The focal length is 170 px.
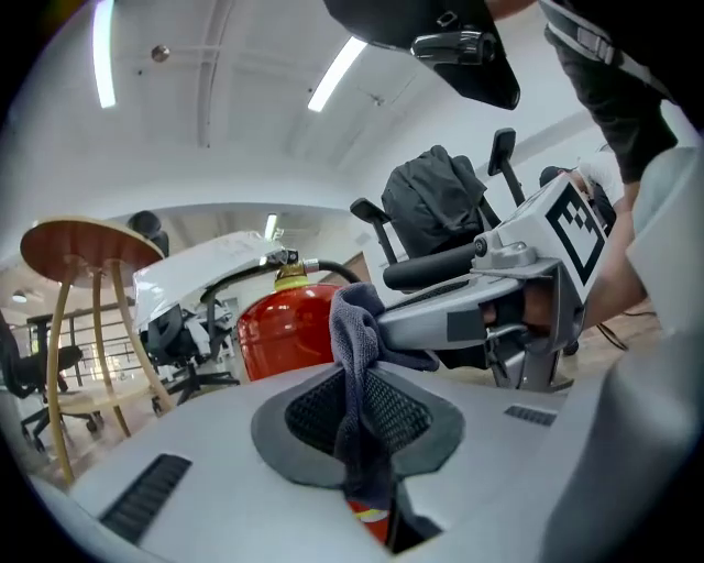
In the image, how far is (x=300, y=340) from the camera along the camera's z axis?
0.114 metres

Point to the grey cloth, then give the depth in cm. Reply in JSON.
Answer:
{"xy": [354, 330], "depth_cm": 9.9}

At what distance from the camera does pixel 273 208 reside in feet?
7.753

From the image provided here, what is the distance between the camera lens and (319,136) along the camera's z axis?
241.2 centimetres

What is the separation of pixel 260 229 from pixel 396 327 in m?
5.484

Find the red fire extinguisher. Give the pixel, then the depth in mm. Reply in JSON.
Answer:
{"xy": [281, 330], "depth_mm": 113}

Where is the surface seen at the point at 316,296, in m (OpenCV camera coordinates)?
(-0.029, 0.012, 0.130)

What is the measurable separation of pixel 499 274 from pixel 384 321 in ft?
0.305

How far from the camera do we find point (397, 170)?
34.91 inches

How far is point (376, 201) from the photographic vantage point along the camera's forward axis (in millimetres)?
2856

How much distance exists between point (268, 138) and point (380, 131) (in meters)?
1.959

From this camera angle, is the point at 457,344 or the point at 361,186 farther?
the point at 361,186

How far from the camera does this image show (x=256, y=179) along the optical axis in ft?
7.106

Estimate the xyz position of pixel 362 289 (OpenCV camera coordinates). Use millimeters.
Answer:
(7, 6, 119)

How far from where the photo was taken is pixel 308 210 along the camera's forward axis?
2724 millimetres

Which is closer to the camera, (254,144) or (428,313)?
(428,313)

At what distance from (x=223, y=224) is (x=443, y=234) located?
5169 mm

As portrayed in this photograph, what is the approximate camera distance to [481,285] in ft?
0.327

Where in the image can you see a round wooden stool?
(66, 247)

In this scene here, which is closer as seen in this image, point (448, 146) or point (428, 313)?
point (428, 313)
